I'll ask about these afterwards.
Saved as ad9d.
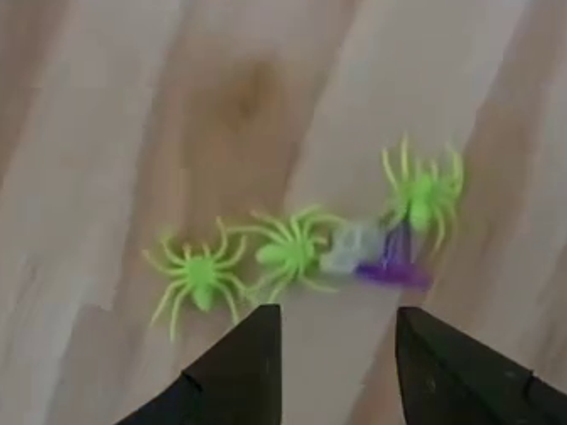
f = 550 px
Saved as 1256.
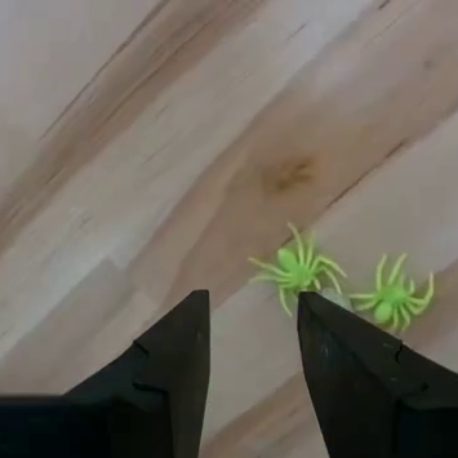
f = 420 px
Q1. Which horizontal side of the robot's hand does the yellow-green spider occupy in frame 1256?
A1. right

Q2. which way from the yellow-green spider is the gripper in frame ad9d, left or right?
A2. left

